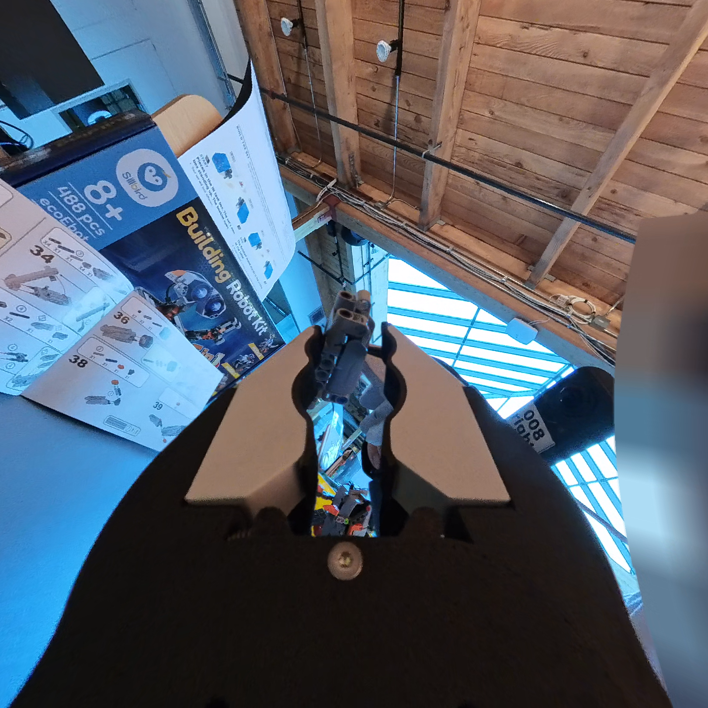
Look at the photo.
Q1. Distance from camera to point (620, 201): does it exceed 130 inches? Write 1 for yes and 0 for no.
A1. 0

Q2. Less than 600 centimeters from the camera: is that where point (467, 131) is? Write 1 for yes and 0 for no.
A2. 1

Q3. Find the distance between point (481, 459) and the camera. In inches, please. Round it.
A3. 3 inches.

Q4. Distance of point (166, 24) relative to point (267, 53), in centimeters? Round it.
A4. 101 centimeters.

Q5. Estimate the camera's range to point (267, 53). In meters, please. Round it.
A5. 3.33 meters.

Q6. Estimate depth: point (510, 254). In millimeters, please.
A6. 2974 millimeters.

